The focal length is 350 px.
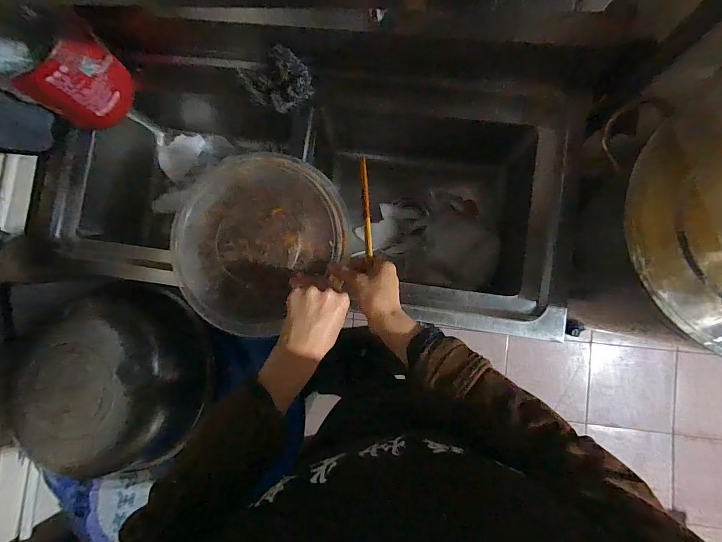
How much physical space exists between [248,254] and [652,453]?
1.718 m

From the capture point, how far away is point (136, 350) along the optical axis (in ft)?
2.026

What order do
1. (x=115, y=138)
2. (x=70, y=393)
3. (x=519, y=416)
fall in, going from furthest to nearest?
(x=115, y=138) > (x=70, y=393) > (x=519, y=416)

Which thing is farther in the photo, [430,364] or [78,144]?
[78,144]

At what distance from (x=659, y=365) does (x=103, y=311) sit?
182.3 cm

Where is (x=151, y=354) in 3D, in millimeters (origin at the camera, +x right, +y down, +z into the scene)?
(-372, 148, 631)

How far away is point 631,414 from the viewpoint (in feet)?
4.563

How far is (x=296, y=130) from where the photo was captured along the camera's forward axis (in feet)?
2.148

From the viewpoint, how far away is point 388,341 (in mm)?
441

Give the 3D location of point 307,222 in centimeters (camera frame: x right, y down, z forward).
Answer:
(-8.1, -7.4, 53.9)

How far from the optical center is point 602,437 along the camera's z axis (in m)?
1.392

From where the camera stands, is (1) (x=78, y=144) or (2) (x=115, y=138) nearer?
(1) (x=78, y=144)

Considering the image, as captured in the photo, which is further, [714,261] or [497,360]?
[497,360]

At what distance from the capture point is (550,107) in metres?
0.676

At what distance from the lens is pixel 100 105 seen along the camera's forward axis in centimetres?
64.9

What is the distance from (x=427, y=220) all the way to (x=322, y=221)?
37.2 centimetres

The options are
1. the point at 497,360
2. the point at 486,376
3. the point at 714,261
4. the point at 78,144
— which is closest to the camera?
the point at 486,376

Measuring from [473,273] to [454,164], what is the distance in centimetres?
24.9

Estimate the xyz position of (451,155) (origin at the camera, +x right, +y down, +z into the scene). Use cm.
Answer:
(20.4, -26.0, 79.7)

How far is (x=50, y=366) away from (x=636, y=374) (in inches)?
71.56

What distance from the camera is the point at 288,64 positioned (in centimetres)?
61.4

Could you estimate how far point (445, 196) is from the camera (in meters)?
0.822

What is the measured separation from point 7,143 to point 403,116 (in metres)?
0.737
